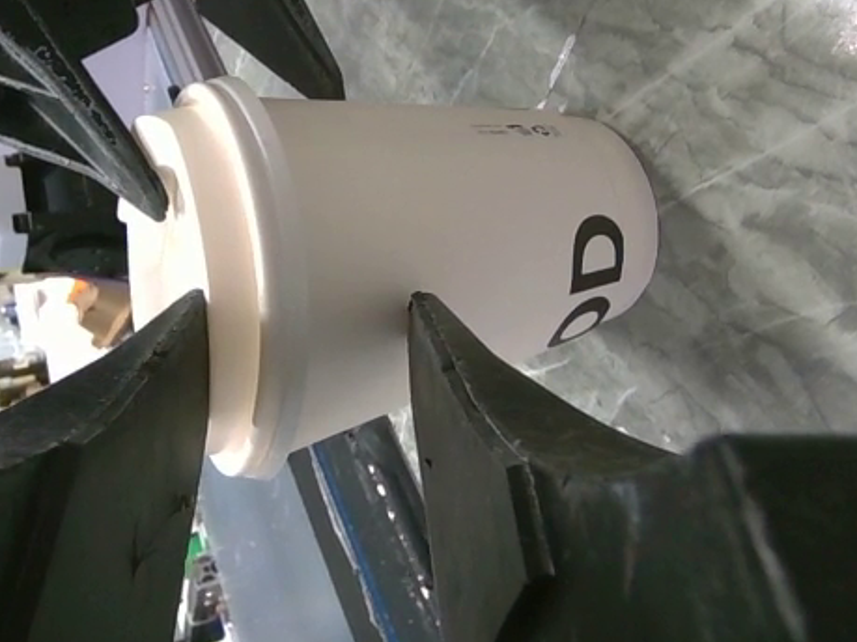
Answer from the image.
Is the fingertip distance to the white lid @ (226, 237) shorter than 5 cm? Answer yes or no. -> yes
